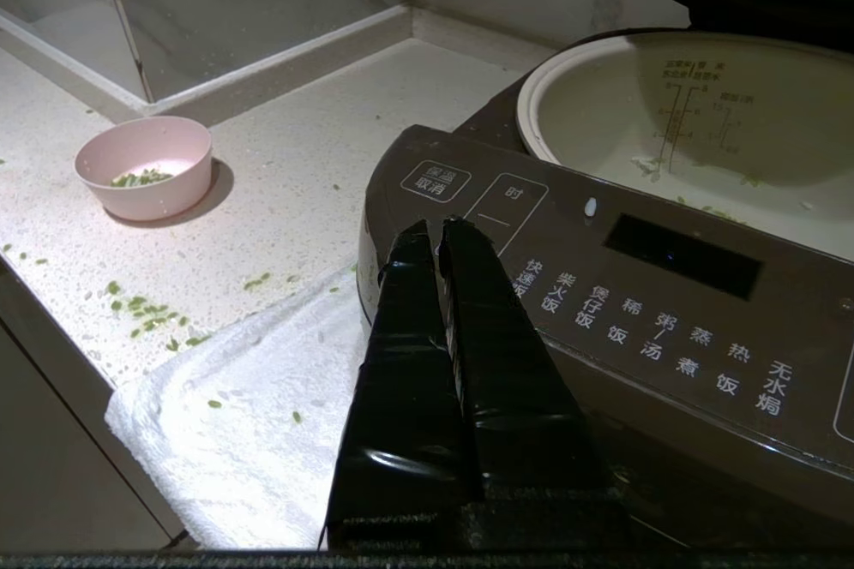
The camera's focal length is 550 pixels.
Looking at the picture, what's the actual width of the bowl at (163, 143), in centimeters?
12.2

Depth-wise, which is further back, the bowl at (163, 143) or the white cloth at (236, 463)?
bowl

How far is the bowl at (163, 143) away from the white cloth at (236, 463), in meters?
0.358

